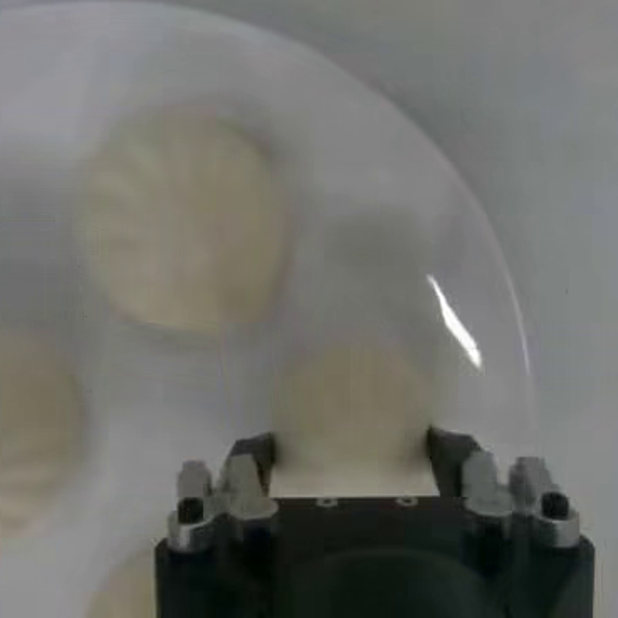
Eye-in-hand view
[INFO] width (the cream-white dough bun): 8 cm
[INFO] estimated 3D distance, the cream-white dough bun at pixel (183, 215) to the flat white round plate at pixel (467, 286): 13 cm
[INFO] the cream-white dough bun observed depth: 22 cm
